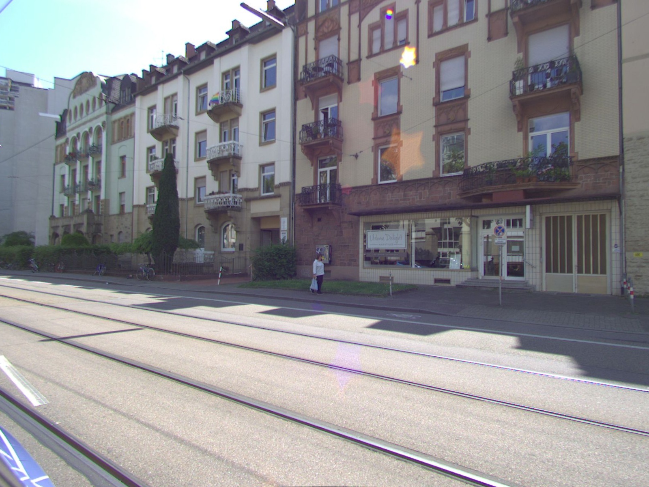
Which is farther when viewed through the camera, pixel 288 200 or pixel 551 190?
pixel 288 200

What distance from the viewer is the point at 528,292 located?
51.8 feet

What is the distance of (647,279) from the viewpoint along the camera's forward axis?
14.2m

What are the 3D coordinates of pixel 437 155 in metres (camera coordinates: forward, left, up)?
(19.28, -5.40, 4.09)

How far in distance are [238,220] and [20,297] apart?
14543 mm

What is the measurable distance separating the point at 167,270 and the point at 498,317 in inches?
770

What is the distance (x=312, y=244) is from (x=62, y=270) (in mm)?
20755

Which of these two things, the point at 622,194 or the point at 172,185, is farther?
the point at 172,185

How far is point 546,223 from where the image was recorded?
1655cm

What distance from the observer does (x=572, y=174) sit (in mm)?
15816

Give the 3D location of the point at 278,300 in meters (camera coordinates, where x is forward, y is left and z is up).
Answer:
(15.31, 1.72, -2.11)

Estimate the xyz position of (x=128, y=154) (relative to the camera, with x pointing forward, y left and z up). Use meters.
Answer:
(38.30, 18.50, 8.21)

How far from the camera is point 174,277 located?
22.9 metres

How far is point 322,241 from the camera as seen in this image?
23.4 m

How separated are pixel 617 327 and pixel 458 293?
6795mm

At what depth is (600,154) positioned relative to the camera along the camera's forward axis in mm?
15243

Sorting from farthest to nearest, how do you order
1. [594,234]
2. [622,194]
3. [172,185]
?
[172,185] → [594,234] → [622,194]

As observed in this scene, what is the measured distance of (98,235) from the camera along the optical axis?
39717mm

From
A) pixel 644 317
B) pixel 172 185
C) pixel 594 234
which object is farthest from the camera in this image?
pixel 172 185

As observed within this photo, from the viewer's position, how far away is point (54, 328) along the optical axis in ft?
25.5

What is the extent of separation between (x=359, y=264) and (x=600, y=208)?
1099 centimetres

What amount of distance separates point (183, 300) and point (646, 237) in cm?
1646
